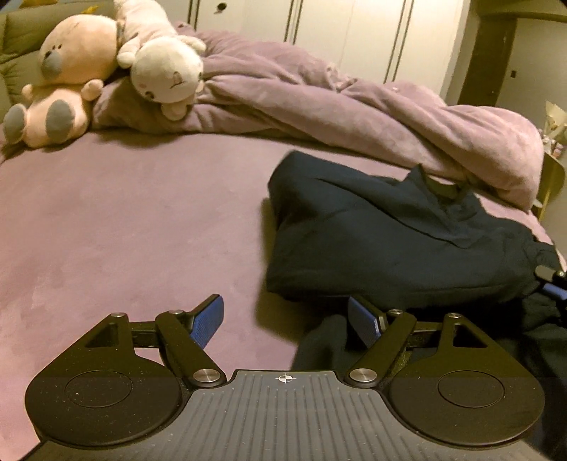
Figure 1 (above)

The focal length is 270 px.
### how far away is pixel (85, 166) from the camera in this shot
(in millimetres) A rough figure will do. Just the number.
407

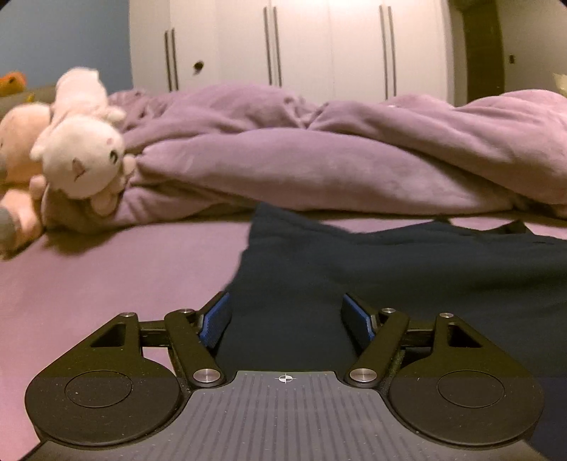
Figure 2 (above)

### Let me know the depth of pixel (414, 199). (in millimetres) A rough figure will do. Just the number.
356

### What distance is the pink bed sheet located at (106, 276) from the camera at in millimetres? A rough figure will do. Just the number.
311

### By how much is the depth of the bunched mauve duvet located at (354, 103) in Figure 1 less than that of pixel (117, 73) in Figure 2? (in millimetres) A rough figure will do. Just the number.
988

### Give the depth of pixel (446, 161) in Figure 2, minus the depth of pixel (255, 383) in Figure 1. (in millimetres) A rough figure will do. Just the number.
289

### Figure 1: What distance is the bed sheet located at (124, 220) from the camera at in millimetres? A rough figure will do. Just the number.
311

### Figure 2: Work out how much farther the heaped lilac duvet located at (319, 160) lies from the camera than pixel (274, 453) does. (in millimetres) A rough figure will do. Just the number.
332

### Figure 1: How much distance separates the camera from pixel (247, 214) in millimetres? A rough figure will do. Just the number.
357

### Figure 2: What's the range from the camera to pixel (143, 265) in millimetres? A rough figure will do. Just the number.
328

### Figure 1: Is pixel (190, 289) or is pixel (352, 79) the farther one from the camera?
pixel (352, 79)

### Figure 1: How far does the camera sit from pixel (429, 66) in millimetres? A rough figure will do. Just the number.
1506

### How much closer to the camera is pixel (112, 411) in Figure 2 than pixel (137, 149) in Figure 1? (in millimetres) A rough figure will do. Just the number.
441

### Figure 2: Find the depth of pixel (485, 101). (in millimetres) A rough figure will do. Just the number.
364

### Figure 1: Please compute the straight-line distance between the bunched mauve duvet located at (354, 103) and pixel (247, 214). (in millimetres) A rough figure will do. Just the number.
395

